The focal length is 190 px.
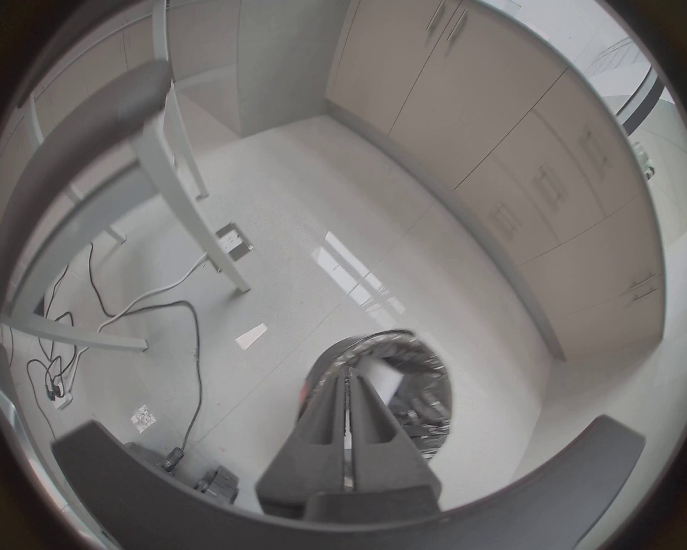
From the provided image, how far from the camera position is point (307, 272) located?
0.51 metres

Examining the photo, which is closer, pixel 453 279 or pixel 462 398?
pixel 462 398

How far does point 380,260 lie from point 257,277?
37.0 centimetres

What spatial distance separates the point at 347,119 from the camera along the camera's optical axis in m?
0.78

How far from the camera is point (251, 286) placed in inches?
17.80

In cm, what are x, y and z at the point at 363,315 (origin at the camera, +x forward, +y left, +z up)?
(50.7, -5.5, -11.3)

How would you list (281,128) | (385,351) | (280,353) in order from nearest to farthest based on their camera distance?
(385,351)
(280,353)
(281,128)

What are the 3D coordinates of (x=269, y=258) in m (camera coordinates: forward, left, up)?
(0.491, 0.206, 0.046)

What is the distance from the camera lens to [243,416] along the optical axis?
13.33 inches

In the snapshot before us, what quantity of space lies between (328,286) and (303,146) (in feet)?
2.05

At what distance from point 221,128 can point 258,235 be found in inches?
26.05

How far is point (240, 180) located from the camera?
1.809ft

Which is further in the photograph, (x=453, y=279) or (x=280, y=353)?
(x=453, y=279)

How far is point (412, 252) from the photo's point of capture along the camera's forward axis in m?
0.63

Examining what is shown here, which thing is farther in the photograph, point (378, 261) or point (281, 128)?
point (281, 128)

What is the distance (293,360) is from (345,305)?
0.646ft

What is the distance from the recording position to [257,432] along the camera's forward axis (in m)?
0.33

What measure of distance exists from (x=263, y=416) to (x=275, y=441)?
0.07 metres

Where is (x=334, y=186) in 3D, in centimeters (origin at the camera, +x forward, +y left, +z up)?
(64.6, 3.6, 32.8)

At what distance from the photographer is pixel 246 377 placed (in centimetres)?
37.4

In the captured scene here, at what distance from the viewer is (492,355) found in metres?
0.58

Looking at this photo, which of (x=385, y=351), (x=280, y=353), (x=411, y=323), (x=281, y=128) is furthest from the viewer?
(x=281, y=128)

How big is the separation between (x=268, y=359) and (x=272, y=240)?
323 mm
